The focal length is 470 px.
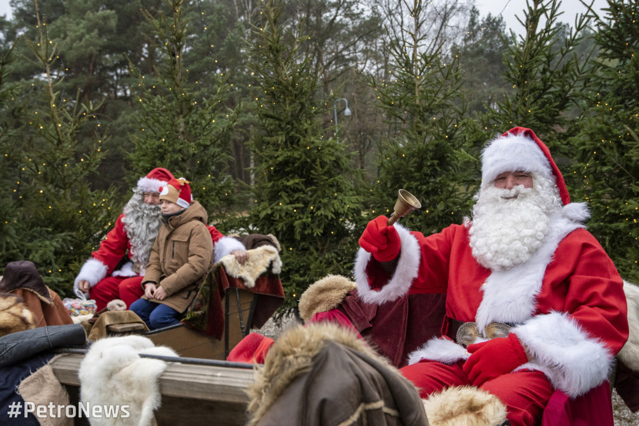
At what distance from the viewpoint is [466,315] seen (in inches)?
112

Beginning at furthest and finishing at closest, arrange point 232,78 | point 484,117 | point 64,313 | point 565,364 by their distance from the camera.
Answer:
point 232,78 → point 484,117 → point 64,313 → point 565,364

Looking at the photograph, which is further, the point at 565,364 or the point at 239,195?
the point at 239,195

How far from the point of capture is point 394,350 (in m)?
3.25

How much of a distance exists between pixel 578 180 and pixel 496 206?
3.29 meters

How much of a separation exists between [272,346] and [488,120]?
224 inches

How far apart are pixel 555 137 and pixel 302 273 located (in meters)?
3.67

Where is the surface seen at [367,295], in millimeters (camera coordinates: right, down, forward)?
(319, 552, 3166)

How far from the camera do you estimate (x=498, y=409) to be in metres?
1.87

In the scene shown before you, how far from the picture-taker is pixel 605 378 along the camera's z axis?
2244 millimetres

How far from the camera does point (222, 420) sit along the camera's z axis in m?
1.52

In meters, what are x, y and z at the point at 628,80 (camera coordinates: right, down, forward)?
(3.36, -1.44, 5.16)

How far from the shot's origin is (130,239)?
5270 millimetres

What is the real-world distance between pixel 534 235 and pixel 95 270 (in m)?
4.37

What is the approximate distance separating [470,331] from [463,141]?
3907 millimetres

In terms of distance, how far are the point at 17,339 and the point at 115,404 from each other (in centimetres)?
56

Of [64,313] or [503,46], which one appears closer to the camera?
[64,313]

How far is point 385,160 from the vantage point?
6340mm

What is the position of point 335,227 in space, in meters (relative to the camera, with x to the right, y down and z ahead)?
(0.22, 0.19, 6.54)

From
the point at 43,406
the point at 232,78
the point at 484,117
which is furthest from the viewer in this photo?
the point at 232,78

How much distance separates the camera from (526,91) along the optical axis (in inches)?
231

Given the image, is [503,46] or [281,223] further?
[503,46]

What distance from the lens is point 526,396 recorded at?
7.09 feet
